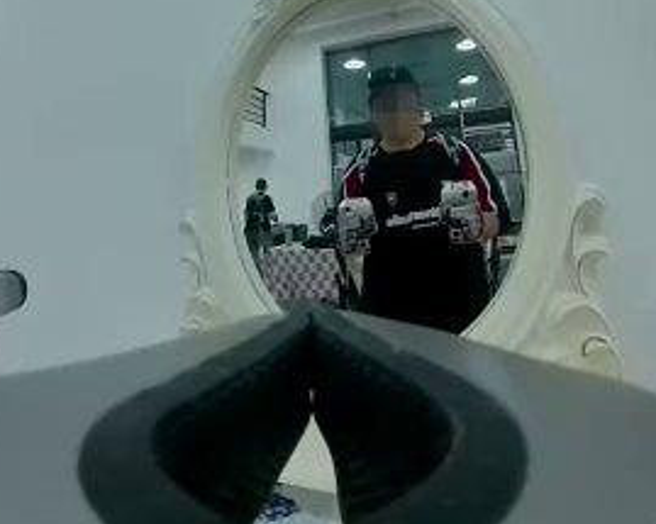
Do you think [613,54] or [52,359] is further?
[52,359]

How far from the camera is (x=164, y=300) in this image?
66.6 centimetres

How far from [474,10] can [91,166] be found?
31.75 inches

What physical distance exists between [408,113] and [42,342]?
3.460 ft

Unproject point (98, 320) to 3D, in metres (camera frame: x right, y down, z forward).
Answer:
(-0.490, 0.153, 0.755)

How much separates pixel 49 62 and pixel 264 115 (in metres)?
0.754

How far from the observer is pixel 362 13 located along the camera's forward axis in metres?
0.474

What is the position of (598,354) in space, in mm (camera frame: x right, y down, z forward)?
(329, 134, 422)

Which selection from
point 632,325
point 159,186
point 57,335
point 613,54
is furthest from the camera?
point 57,335

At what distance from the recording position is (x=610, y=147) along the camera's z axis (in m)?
0.397

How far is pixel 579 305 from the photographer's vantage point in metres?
0.417

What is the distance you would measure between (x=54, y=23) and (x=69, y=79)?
0.256 m

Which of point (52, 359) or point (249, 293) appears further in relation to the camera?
point (52, 359)

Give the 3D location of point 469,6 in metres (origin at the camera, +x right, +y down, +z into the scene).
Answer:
(0.195, -0.321, 0.385)

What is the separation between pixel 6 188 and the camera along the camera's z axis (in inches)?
35.29

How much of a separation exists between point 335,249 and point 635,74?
499 mm

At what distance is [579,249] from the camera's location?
40.9cm

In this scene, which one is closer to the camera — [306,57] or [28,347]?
[306,57]

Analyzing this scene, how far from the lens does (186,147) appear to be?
59.9 centimetres

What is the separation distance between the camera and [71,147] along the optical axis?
736 millimetres

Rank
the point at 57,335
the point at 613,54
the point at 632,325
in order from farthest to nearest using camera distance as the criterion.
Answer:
the point at 57,335
the point at 632,325
the point at 613,54

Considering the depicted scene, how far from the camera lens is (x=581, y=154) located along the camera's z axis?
409 mm

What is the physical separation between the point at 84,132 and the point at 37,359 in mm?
647
